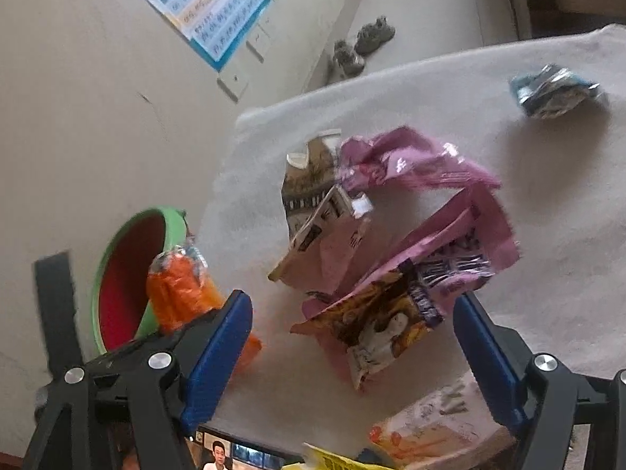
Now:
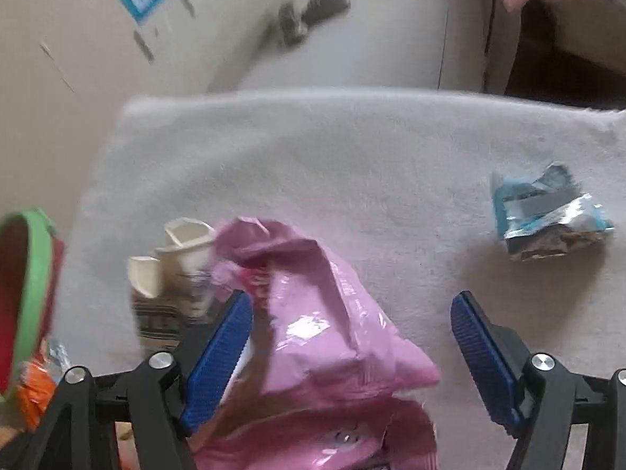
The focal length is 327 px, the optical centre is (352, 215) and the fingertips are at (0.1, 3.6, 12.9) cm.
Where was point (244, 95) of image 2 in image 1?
[332, 87]
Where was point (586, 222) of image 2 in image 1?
[568, 80]
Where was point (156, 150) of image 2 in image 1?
[271, 134]
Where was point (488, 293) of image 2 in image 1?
[527, 150]
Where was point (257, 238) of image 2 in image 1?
[365, 147]
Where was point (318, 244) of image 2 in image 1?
[407, 128]
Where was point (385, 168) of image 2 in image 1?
[438, 99]
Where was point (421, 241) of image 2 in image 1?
[474, 131]
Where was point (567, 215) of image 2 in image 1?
[554, 78]
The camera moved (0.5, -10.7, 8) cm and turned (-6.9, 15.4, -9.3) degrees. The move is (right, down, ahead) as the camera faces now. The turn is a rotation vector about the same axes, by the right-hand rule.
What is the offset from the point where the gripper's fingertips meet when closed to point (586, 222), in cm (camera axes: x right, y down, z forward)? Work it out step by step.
In image 1: (568, 80)
Lens distortion: too large to triangulate
Estimated depth ≈ 13.9 cm
Right of the camera ≈ 12.2 cm
Down from the camera ≈ 0.4 cm
From the fingertips = (right, down, depth) - fingertips = (12.2, 0.4, 13.9) - (0.1, 3.6, 12.9) = (12.1, -3.2, 1.0) cm
If I closed now, would that point be between the fingertips? no
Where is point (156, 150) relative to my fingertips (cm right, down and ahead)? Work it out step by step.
In image 1: (271, 134)
Lens distortion: significant, but it mostly cancels in the depth
Corrected for the turn = (271, 134) rotated by (6.9, -15.4, 9.3) degrees = (183, 57)
Parallax in y = 57 - 150 = -93 px
Pixels from centre = 57 - 215 = -158 px
Depth = (focal length · move down - pixels from centre · move ahead) / parallax = (327 · (-10.7) - (-158) · 8) / (-93) = (-3498.9 - (-1264)) / (-93) = -2234.9 / (-93) = 24.0 cm
Right of the camera ≈ -16.8 cm
Down from the camera ≈ -5.5 cm
From the fingertips = (right, down, depth) - fingertips = (-16.8, -5.5, 24.0) - (0.1, 3.6, 12.9) = (-16.9, -9.1, 11.1) cm
If I closed now, would that point be between the fingertips? no
